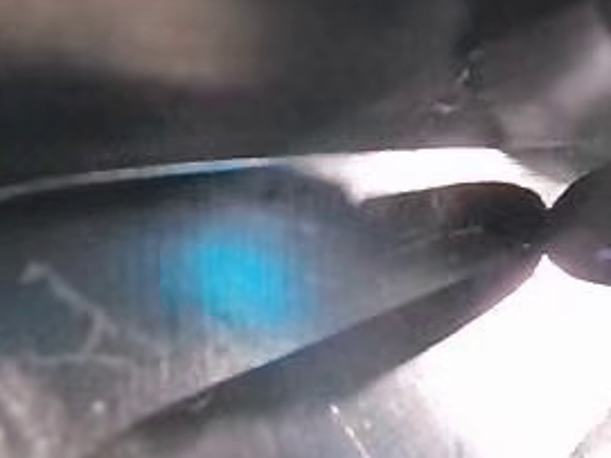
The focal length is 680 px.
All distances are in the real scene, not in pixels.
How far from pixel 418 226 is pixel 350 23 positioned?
3.3 centimetres

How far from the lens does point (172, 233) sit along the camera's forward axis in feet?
0.274

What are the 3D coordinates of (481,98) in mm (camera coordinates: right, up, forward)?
(23, 17, 90)

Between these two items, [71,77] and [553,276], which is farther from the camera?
[553,276]

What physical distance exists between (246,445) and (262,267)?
0.022m

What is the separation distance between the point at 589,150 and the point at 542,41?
0.020m

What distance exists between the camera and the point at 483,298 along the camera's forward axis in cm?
9.9

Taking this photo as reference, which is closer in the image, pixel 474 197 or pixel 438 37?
pixel 438 37

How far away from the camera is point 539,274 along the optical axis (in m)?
0.107

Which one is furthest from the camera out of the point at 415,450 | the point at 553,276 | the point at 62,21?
the point at 553,276

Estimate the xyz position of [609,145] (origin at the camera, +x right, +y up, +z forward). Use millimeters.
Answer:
(40, 11, 90)

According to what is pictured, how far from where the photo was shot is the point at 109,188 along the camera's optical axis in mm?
82

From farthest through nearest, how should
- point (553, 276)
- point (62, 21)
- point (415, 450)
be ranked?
point (553, 276) > point (415, 450) > point (62, 21)

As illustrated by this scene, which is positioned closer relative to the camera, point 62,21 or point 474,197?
point 62,21

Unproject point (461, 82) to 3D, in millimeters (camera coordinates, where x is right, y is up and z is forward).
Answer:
(20, 18, 88)

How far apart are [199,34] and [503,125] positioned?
4.5cm

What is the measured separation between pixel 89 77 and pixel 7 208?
18 millimetres

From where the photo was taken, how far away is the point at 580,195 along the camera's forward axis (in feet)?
0.324

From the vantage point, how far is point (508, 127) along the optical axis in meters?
0.094

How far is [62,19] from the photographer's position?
0.208 feet

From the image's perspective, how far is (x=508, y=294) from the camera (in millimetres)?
101

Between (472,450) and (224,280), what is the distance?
4.2cm

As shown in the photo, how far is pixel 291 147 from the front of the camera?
88 millimetres
